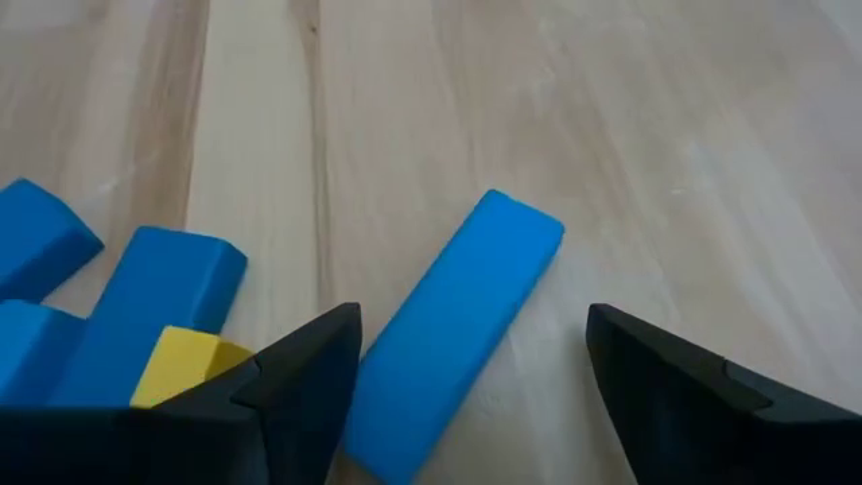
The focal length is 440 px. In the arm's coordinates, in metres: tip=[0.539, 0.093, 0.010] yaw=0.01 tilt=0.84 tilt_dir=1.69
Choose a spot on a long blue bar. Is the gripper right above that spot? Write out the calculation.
Long blue bar: at (455, 332)
Where the gripper would land: (478, 319)
Error right in the picture: about -0.006 m
Error up in the picture: about -0.004 m
Picture right, in the arm's axes = (cos(yaw), sin(yaw)) = (cos(0.01), sin(0.01)) = (1.000, 0.010)
Picture up, in the arm's axes = (-sin(yaw), cos(yaw)) = (-0.010, 1.000)
Move = error right * picture right + error up * picture up = -0.006 * (1.000, 0.010) + (-0.004) * (-0.010, 1.000) = (-0.006, -0.004) m
New position = tip + move = (0.539, 0.093) + (-0.006, -0.004) = (0.533, 0.089) m
Length of the move = sqrt((-0.006)^2 + (-0.004)^2) = 0.007 m
Lined up (within 0.02 m)? 0.007 < 0.02, so yes
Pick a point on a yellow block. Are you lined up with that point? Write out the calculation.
Yellow block: at (187, 364)
Where the gripper would land: (478, 319)
Error right in the picture: about -0.064 m
Error up in the picture: about -0.012 m
Picture right, in the arm's axes = (cos(yaw), sin(yaw)) = (cos(0.01), sin(0.01)) = (1.000, 0.010)
Picture up, in the arm's axes = (-sin(yaw), cos(yaw)) = (-0.010, 1.000)
Move = error right * picture right + error up * picture up = -0.064 * (1.000, 0.010) + (-0.012) * (-0.010, 1.000) = (-0.064, -0.013) m
New position = tip + move = (0.539, 0.093) + (-0.064, -0.013) = (0.475, 0.080) m
Length of the move = sqrt((-0.064)^2 + (-0.013)^2) = 0.065 m
Lined up (within 0.02 m)? 0.065 >= 0.02, so no
